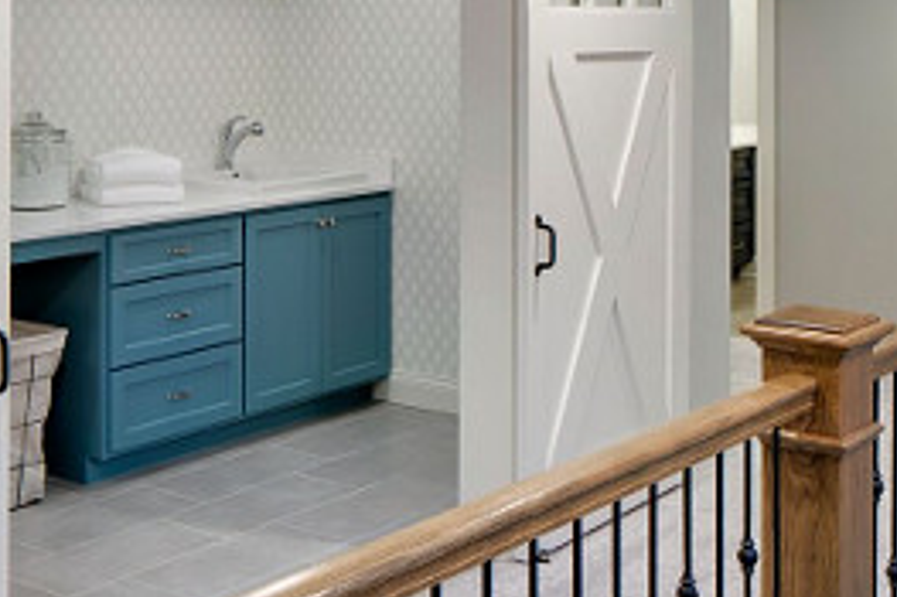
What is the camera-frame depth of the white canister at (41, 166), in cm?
610.9
